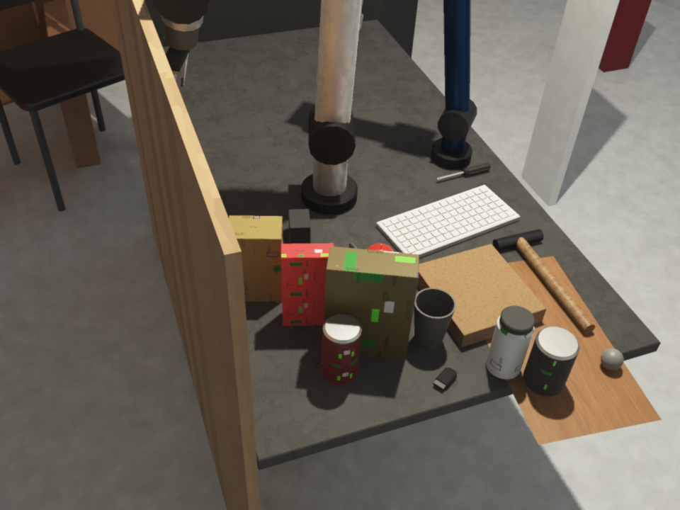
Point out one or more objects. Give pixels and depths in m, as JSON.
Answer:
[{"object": "cup", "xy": [429, 326], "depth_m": 1.286}]

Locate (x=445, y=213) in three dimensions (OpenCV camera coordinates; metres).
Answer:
(0.236, -0.093, 1.610)

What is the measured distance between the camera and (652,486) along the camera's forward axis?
1.964 meters

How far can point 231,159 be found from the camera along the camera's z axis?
175.7 centimetres

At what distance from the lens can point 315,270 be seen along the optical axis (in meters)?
1.276

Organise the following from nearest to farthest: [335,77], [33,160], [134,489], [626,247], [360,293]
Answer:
[360,293]
[335,77]
[134,489]
[626,247]
[33,160]

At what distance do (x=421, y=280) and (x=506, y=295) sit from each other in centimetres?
16.6

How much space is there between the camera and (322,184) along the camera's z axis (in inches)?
62.65

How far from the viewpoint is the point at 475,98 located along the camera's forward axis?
3.417 metres

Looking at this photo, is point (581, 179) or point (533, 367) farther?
point (581, 179)

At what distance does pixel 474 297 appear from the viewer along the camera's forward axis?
4.578ft

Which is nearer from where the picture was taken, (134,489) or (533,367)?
(533,367)

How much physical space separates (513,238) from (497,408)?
772 millimetres

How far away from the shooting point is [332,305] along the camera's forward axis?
4.076ft

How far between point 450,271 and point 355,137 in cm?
55.3

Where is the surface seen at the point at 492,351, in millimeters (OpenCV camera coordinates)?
(270, 171, 1274)

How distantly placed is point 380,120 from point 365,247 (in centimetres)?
50.1

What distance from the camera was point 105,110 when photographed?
322.0 cm
